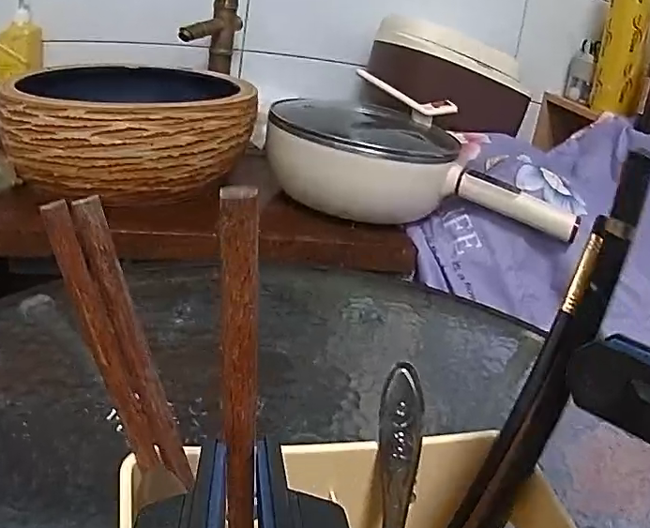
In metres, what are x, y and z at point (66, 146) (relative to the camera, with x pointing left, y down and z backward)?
(0.309, -0.147, -0.638)

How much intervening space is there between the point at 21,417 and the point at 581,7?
1354 millimetres

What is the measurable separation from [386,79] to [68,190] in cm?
55.7

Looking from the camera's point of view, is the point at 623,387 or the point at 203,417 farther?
the point at 203,417

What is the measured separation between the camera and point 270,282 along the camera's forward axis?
0.617 metres

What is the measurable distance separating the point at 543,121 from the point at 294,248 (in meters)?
0.829

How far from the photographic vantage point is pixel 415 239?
2.621ft

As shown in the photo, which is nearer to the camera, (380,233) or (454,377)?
(454,377)

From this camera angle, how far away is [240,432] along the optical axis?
0.121m

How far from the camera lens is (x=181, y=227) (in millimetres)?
688

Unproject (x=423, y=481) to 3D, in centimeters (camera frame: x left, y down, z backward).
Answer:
(-3.9, 8.1, -20.4)

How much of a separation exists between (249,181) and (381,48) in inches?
13.72

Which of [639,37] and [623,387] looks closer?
[623,387]

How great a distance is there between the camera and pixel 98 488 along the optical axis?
326 mm

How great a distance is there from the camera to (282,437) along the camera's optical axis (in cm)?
40.6

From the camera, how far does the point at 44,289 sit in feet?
1.713

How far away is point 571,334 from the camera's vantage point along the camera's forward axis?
19.5 centimetres
